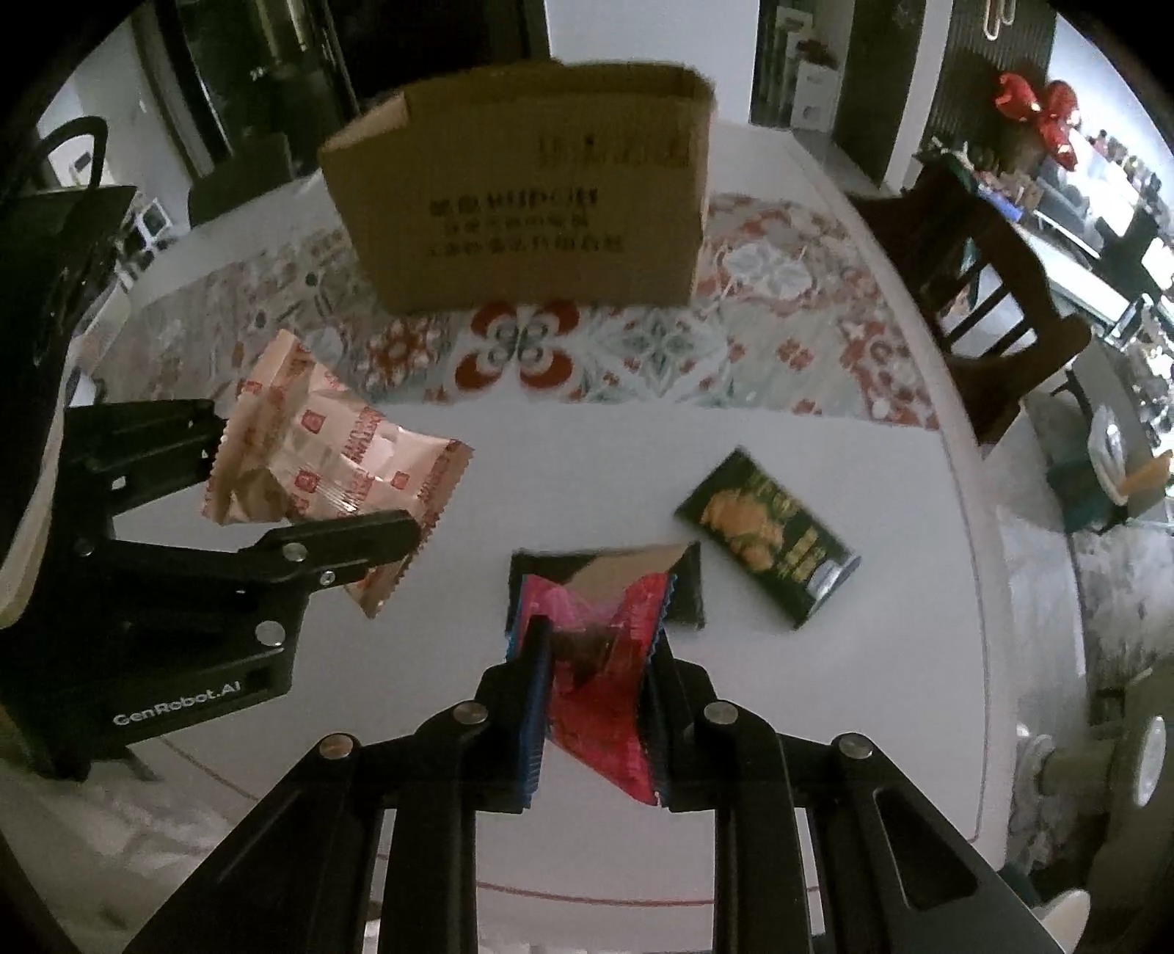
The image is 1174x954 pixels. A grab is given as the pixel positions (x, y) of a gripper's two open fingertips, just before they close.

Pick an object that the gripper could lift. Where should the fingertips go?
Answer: [[725, 584], [807, 497]]

